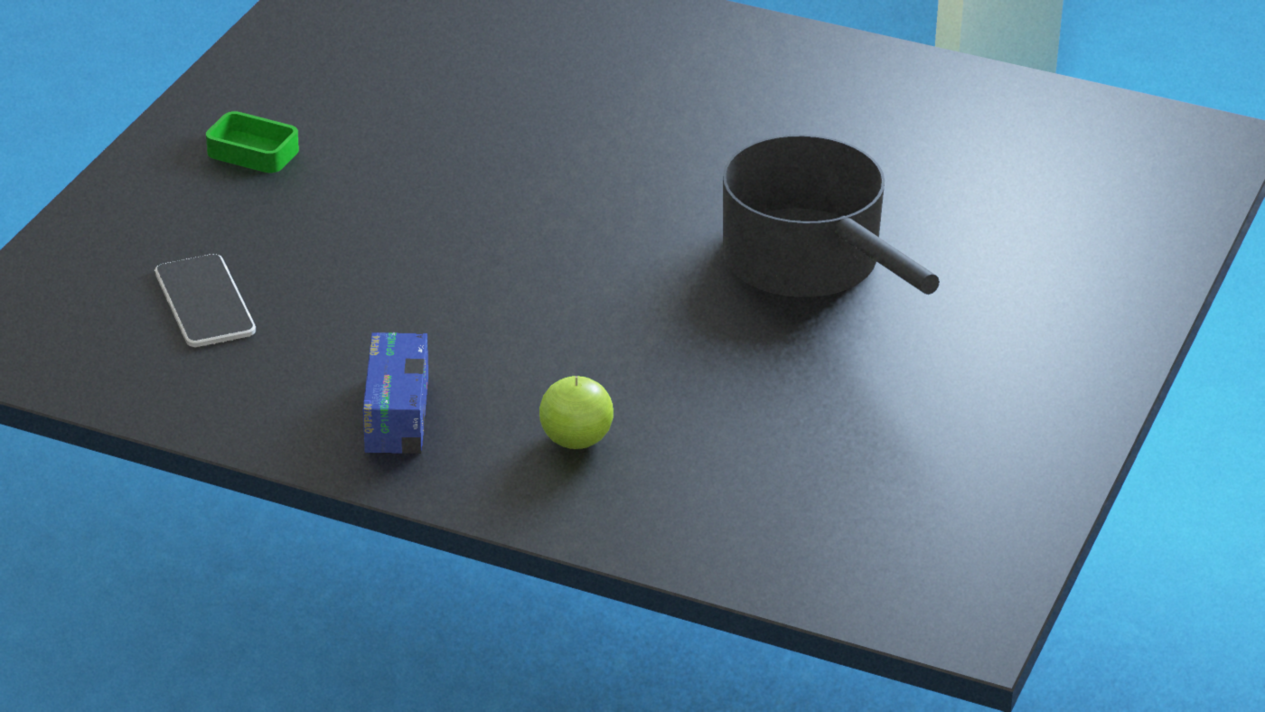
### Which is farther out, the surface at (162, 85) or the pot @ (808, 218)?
the surface at (162, 85)

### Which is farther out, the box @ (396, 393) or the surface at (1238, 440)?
the surface at (1238, 440)

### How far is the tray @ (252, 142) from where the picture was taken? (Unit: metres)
3.67 m

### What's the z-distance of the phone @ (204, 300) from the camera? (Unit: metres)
3.41 m

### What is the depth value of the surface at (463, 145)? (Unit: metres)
3.67 m

